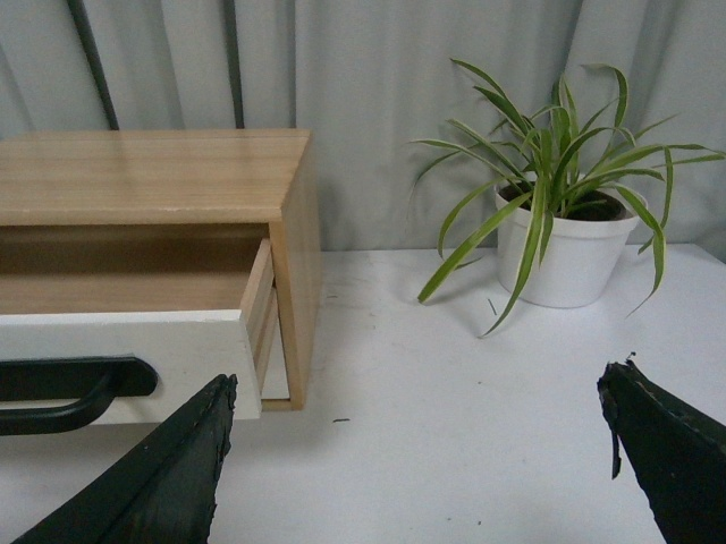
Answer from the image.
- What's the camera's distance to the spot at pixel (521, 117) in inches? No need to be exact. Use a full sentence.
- Along the camera's viewing axis, the spot at pixel (521, 117) is 23 in out.
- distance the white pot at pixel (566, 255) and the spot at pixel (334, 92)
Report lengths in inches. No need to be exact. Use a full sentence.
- The distance from the white pot at pixel (566, 255) to the spot at pixel (334, 92) is 14 in.
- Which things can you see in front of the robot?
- I can see a wooden cabinet with an open drawer and a potted plant with long green leaves.
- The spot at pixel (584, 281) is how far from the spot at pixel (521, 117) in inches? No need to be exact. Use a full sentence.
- distance from the spot at pixel (521, 117) to the spot at pixel (584, 281) is roughly 9 in
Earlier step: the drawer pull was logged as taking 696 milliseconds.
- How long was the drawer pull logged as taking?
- 696 milliseconds
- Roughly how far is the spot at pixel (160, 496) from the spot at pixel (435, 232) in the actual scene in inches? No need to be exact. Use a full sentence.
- The distance separating the spot at pixel (160, 496) and the spot at pixel (435, 232) is roughly 25 in.
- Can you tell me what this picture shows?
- Two dark gripper fingers reach into view over a table that holds a small wooden drawer unit, pulled open, and a leafy plant in a pot.
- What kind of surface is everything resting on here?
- Everything rests on a white tabletop with a few small dark marks, in front of a pale grey curtain.
